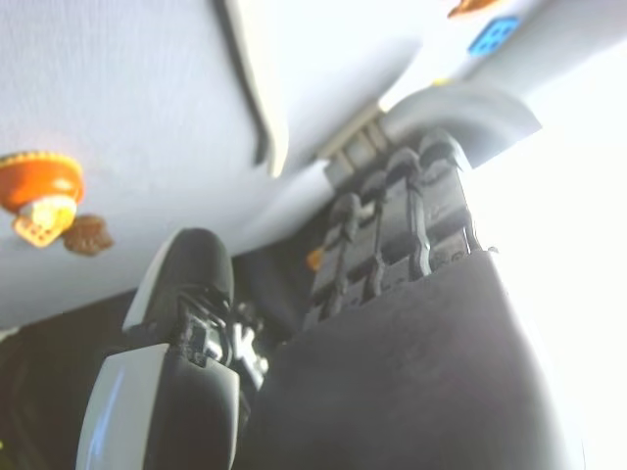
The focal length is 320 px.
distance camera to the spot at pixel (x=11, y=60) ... 6.0 inches
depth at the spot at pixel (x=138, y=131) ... 9.7 inches
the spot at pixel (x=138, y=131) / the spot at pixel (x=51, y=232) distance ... 3.9 inches
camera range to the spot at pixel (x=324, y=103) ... 13.0 inches
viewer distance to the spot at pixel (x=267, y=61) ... 8.7 inches
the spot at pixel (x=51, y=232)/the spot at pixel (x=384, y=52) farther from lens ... the spot at pixel (x=384, y=52)
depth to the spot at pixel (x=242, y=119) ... 11.6 inches
